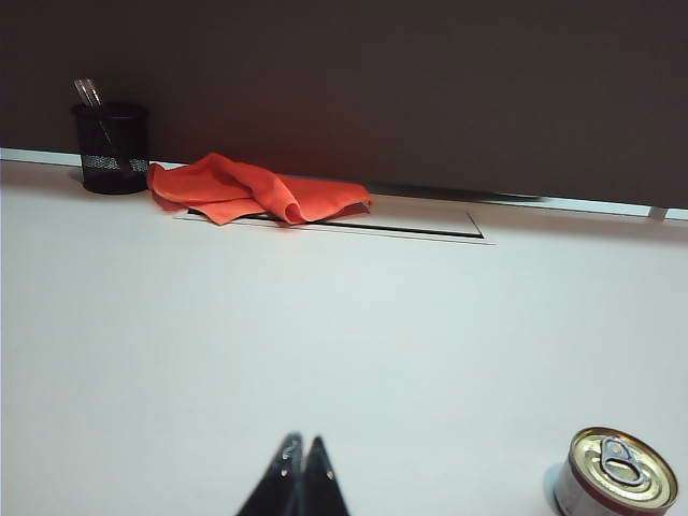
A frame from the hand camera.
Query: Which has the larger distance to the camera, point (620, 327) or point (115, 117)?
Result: point (115, 117)
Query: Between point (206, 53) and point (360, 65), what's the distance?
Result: approx. 19.9 cm
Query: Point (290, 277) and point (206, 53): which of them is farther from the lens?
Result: point (206, 53)
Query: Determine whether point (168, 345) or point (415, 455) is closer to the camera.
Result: point (415, 455)
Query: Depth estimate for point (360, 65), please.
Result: approx. 64.0 cm
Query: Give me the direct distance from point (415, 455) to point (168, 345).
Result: approx. 20.2 cm
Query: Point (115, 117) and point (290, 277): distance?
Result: approx. 32.4 cm
